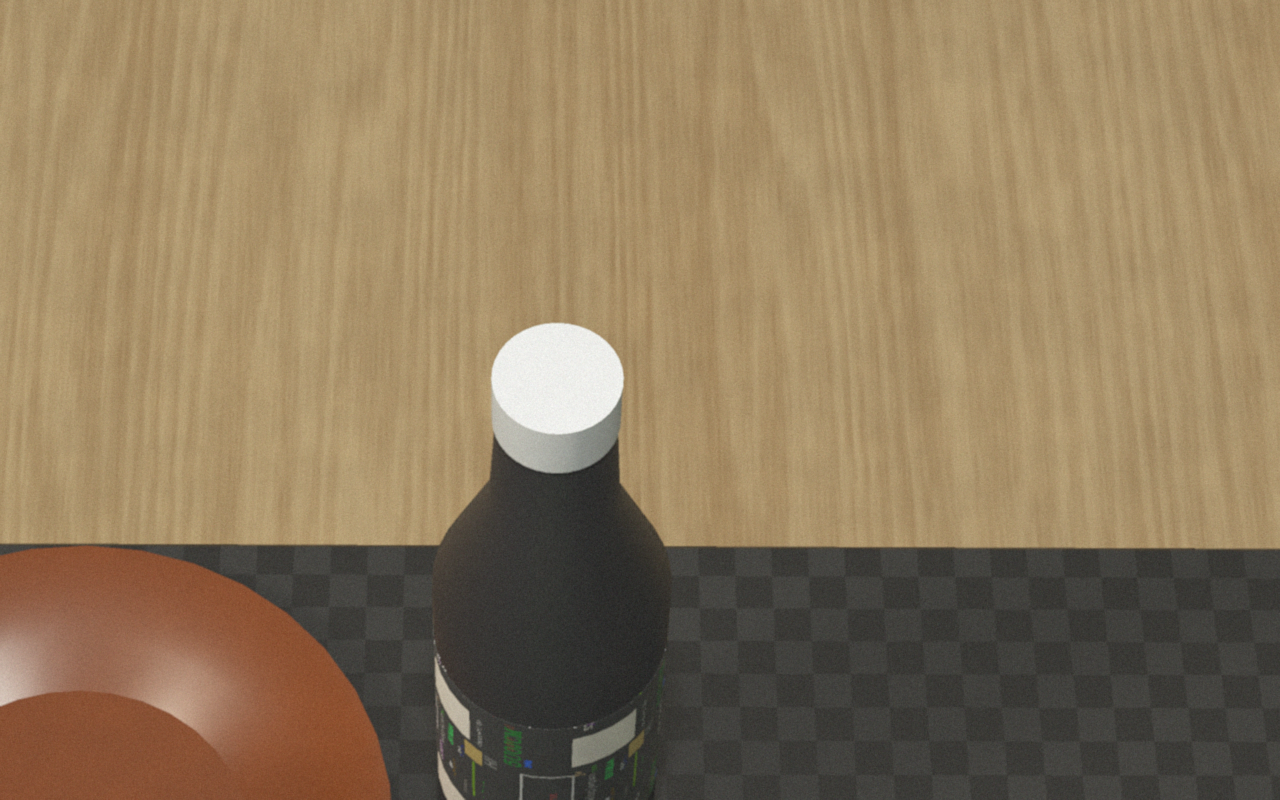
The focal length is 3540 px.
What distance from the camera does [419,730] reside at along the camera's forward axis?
1.013m

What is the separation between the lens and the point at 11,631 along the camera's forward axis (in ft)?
3.323

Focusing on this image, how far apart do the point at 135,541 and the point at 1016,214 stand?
58.5cm

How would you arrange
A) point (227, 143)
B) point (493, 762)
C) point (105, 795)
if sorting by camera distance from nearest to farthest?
point (493, 762) < point (105, 795) < point (227, 143)

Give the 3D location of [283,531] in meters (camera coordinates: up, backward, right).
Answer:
(-0.077, -2.071, -0.209)

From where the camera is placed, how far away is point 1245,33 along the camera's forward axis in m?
2.296

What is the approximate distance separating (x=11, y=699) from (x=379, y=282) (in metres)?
1.169

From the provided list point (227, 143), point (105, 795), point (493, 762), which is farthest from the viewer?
point (227, 143)

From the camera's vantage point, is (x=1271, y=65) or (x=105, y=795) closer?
(x=105, y=795)

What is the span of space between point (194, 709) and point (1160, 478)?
1.187m

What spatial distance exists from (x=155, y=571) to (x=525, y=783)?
160 millimetres

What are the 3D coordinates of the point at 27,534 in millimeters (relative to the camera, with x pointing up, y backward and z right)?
(-79, -2064, -358)

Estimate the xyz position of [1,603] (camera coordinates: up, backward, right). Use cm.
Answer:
(-5.8, -101.4, -18.3)

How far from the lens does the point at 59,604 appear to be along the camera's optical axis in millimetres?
1016

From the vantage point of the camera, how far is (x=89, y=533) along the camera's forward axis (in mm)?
2065

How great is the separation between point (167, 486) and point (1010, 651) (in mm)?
1120

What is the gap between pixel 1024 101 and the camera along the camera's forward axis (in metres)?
2.260

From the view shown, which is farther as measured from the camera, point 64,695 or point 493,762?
point 64,695

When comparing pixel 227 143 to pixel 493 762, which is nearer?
pixel 493 762

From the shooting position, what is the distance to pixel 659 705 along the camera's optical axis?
92.1cm

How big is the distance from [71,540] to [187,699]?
3.520 feet

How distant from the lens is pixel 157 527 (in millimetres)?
2069

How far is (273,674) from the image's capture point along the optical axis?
1006mm
